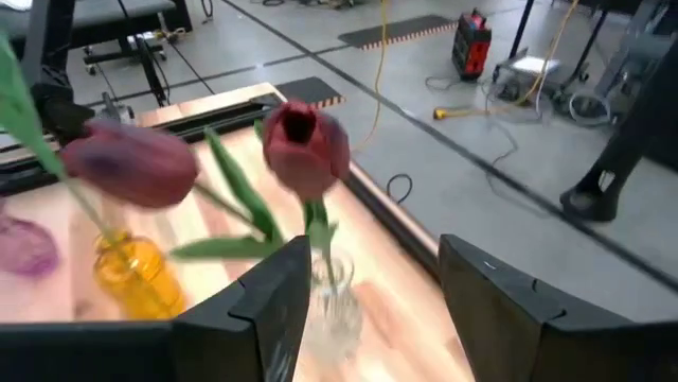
to reach the large green leaf seen at x=246, y=194 do the jaws go right? Return a boolean.
False
My fingers vs the yellow vase seen at x=132, y=274: how far apart, left to right?
Left: 221 mm.
From the fingertips, how far forward (along the gripper axis) is the large green leaf seen at x=246, y=194?
92 mm.
up/down in my cam frame to face the yellow vase seen at x=132, y=274
Down.
